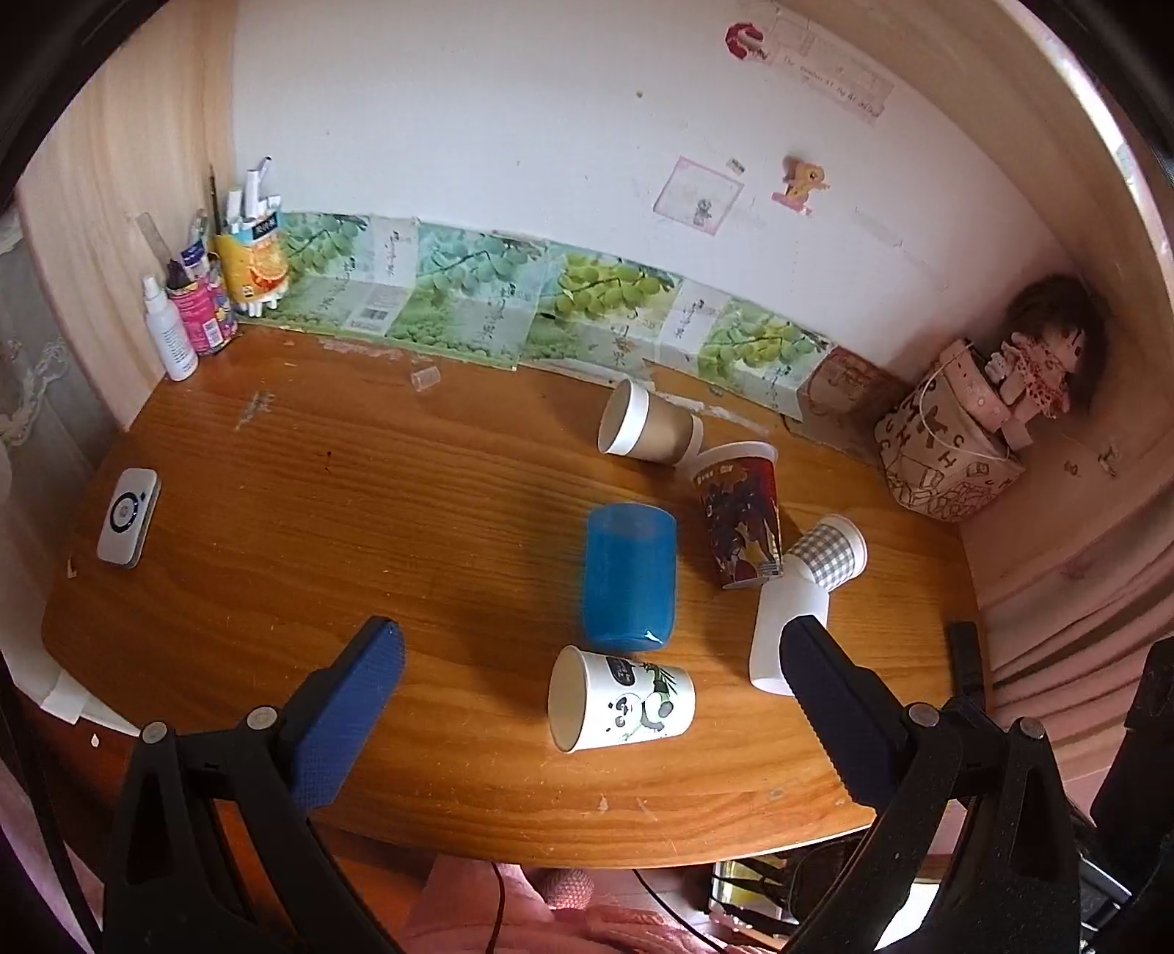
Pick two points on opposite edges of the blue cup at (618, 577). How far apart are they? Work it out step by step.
Physical size ≈ 6.7 cm
Opposite edges: (584, 576), (675, 579)
Size in pixels = sqrt((675 - 584)^2 + (579 - 576)^2) = 91 px
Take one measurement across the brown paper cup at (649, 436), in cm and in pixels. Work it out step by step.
Physical size ≈ 5.9 cm
Opposite edges: (645, 459), (657, 396)
Size in pixels = sqrt((657 - 645)^2 + (459 - 396)^2) = 64 px
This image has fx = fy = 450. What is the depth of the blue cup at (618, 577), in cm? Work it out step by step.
Distance from the camera = focal length * physical size / size in pixels = 450 * 6.7 / 91 = 33.1 cm
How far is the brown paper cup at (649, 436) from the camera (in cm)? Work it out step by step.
Distance from the camera = focal length * physical size / size in pixels = 450 * 5.9 / 64 = 41.5 cm
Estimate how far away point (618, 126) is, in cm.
31.9
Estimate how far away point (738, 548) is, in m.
0.354
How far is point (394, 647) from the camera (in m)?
0.104
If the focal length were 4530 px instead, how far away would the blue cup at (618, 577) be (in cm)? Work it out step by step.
Distance from the camera = focal length * physical size / size in pixels = 4530 * 6.7 / 91 = 333.5 cm
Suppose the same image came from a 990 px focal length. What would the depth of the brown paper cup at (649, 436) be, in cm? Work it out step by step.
Distance from the camera = focal length * physical size / size in pixels = 990 * 5.9 / 64 = 91.3 cm
